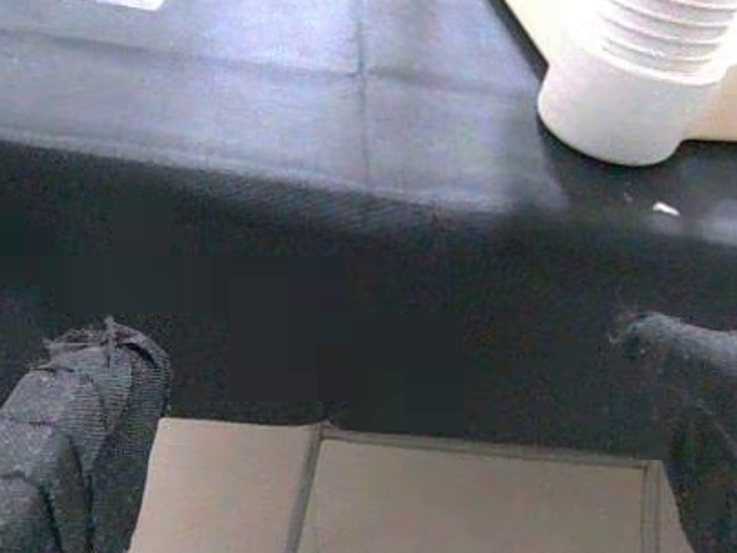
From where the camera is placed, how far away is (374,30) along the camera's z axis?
1.019 feet

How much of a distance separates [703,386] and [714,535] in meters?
0.017

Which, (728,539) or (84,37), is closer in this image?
(728,539)

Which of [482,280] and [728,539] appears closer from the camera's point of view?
[728,539]

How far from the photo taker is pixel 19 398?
0.075 m

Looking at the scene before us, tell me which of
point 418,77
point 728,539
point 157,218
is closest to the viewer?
point 728,539

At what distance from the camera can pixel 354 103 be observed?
0.874ft

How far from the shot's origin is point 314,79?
273 millimetres

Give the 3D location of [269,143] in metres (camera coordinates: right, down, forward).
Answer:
(-0.032, -0.042, 0.240)

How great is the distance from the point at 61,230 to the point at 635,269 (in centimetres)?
17.9

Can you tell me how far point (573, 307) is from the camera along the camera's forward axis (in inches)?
9.46

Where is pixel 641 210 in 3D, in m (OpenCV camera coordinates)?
(0.088, -0.021, 0.245)

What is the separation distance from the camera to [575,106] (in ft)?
0.841

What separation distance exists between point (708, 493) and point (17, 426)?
7.4 cm

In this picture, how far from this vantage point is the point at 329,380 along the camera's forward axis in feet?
0.838

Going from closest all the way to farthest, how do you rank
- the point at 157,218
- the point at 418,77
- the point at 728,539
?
the point at 728,539 < the point at 157,218 < the point at 418,77

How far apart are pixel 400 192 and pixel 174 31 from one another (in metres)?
0.115

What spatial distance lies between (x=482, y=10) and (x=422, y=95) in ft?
0.306

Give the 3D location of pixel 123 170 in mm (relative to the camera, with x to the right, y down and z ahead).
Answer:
(-74, -32, 223)

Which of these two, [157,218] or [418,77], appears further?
[418,77]

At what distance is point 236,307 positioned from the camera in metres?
0.241

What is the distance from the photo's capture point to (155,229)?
0.749 ft

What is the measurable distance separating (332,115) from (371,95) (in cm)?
2.2
